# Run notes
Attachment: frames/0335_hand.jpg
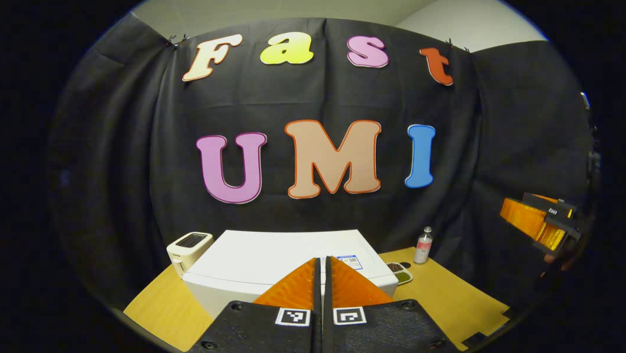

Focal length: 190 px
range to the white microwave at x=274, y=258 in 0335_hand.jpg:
13.9 inches
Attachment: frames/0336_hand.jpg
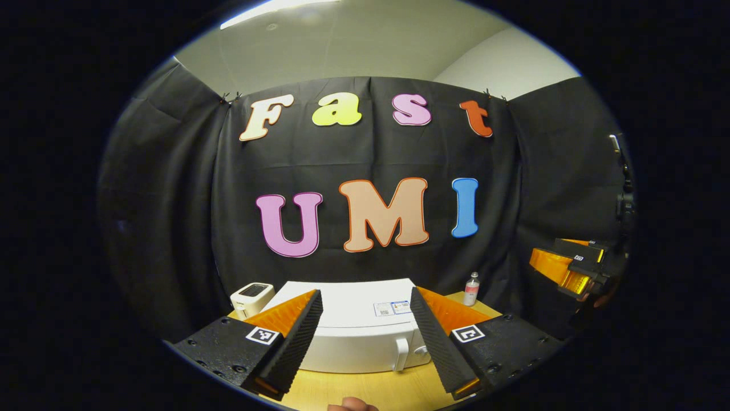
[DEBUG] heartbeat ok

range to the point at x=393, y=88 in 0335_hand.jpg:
25.7 inches
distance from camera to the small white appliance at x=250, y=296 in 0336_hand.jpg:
18.5 inches
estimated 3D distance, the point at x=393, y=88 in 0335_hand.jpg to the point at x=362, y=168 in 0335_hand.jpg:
16.2 inches
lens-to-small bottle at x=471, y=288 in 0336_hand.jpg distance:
21.8 inches
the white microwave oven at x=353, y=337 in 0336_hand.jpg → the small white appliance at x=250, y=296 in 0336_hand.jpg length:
17.1 inches
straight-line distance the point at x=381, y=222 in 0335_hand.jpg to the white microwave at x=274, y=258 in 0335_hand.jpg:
19.4 inches
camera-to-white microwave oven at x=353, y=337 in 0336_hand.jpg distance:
10.1 inches
